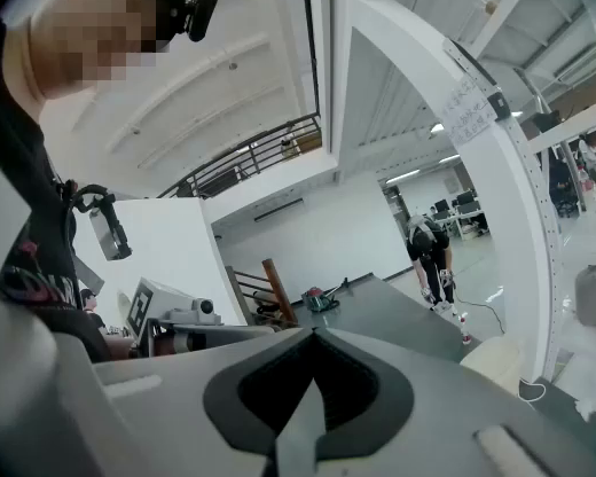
Range to the spot at pixel (173, 255)?
A: 3.13 metres
B: 0.95 metres
C: 2.10 metres
D: 1.41 metres
D

Give the depth of the spot at pixel (451, 225) relative to the camera.
A: 15.07 metres
B: 7.85 metres
C: 4.08 metres
C

Can you tell if the spot at pixel (321, 319) is more than 7 metres away from the camera?
A: Yes
B: No
B

Out of the spot at pixel (357, 328) and the spot at pixel (169, 252), which one is the farther away?
A: the spot at pixel (357, 328)
B: the spot at pixel (169, 252)
A

Find the depth of the spot at pixel (281, 217).
A: 1.56 metres
B: 4.18 metres
C: 2.56 metres
D: 0.96 metres
B

Between the spot at pixel (366, 159) and the spot at pixel (169, 252), how far is it?
A: 2.04 metres
B: 3.98 metres
B

Distance of the spot at pixel (366, 159) from the lens?
A: 3.59 metres
B: 10.32 metres
C: 2.12 metres
D: 6.09 metres
A

Let me check the distance from the spot at pixel (451, 225) to the spot at pixel (281, 217).
A: 4.99 metres
B: 10.91 metres
A

